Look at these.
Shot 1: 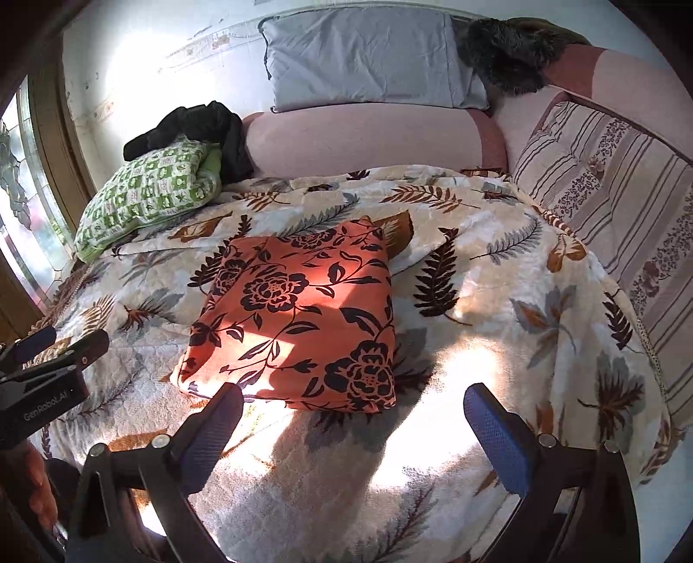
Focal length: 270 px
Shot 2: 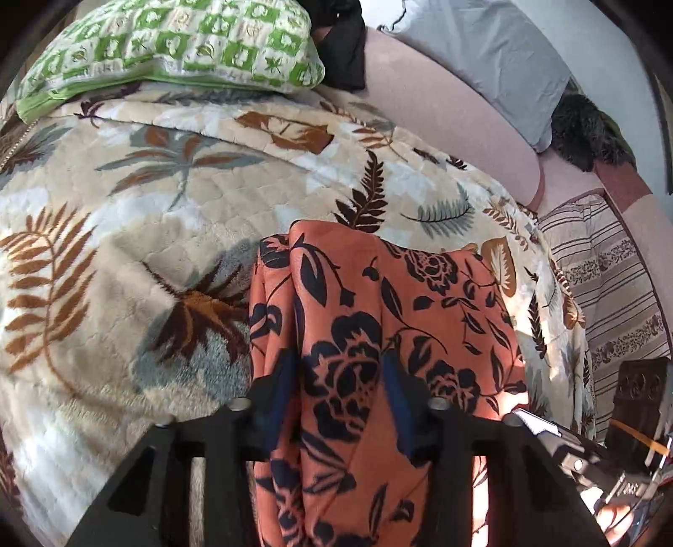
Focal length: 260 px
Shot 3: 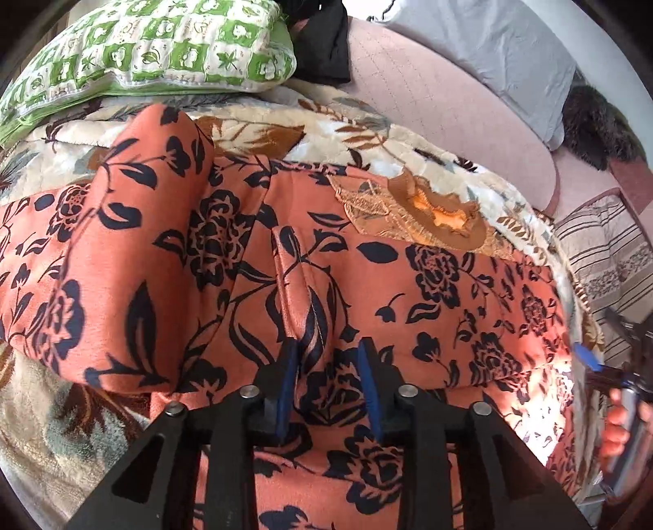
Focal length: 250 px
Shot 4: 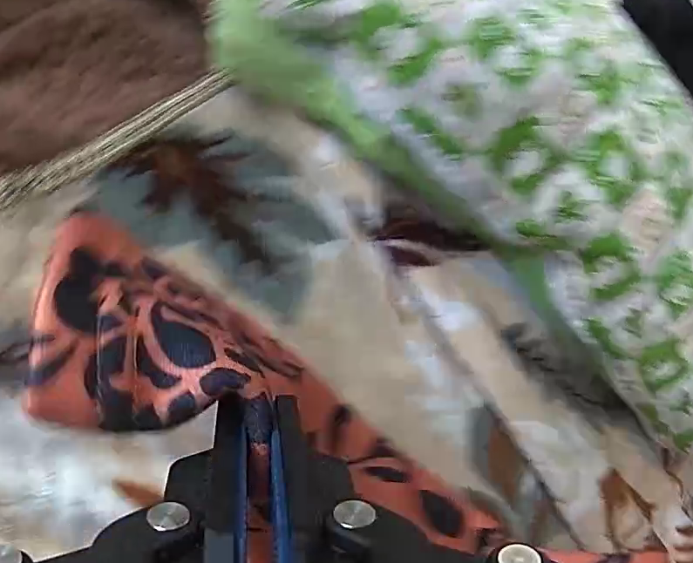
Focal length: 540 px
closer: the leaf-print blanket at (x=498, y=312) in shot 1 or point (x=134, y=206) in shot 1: the leaf-print blanket at (x=498, y=312) in shot 1
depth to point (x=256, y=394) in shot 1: 22.2 cm
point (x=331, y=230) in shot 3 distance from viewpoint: 18.9 cm
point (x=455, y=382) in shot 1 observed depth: 25.4 cm
